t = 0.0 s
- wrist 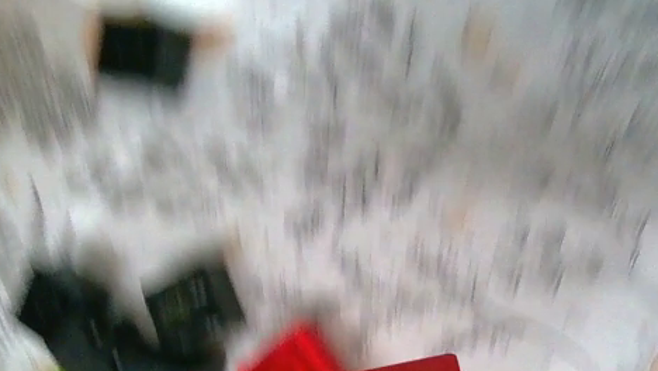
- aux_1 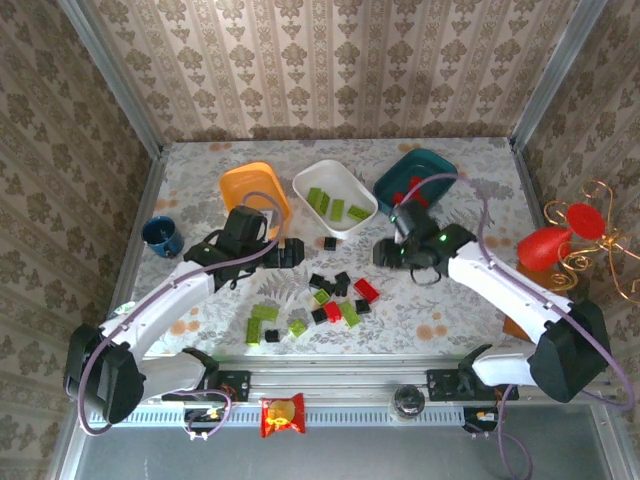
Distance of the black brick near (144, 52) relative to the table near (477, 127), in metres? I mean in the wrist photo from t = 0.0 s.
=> 0.14
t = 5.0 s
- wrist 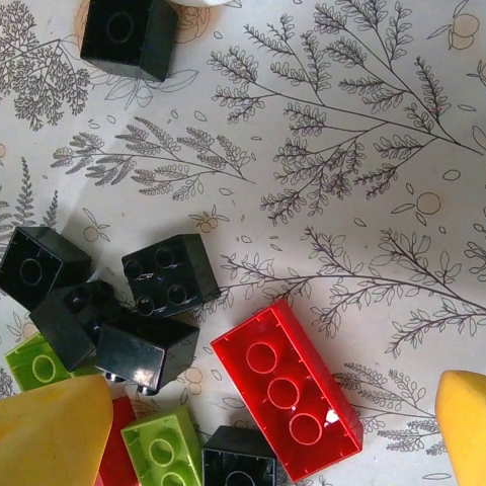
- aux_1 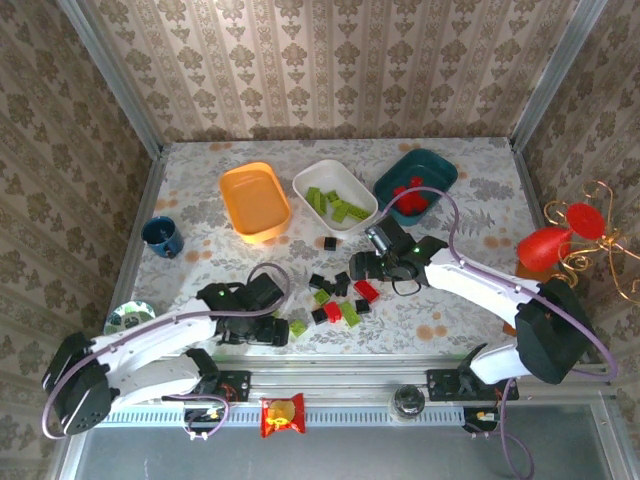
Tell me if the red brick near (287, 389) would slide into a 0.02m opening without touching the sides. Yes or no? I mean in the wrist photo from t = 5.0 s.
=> No
